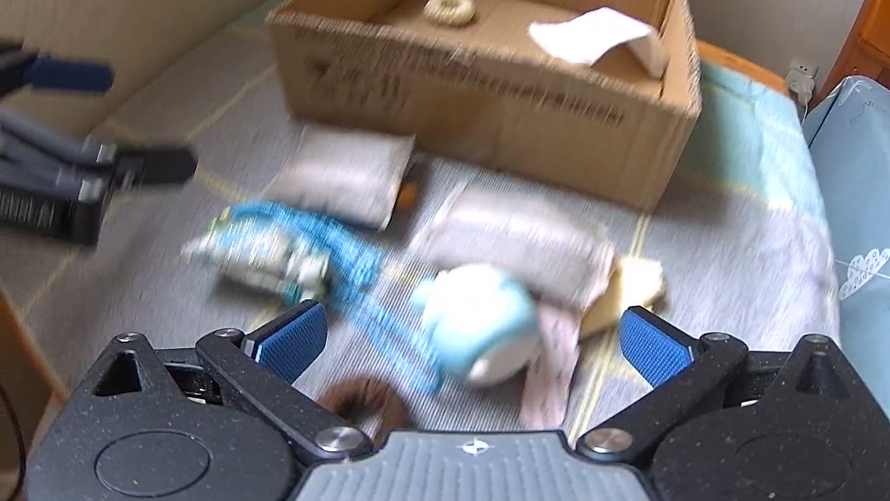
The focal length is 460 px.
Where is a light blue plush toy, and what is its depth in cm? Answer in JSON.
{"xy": [478, 316], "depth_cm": 16.7}
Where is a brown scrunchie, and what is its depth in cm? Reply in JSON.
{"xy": [355, 398], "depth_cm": 17.1}
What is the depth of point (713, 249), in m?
0.249
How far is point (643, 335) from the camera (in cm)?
11.9
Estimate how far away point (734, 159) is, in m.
0.310
